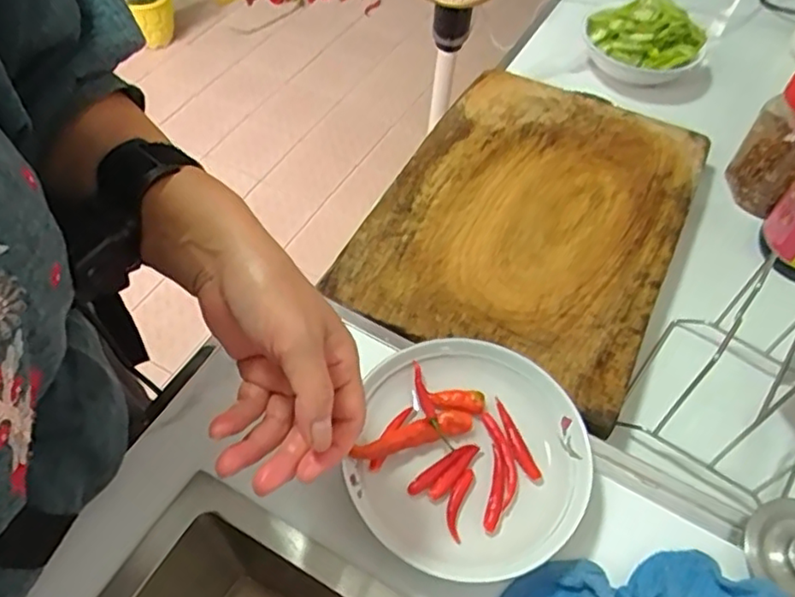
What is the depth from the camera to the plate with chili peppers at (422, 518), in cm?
45.9
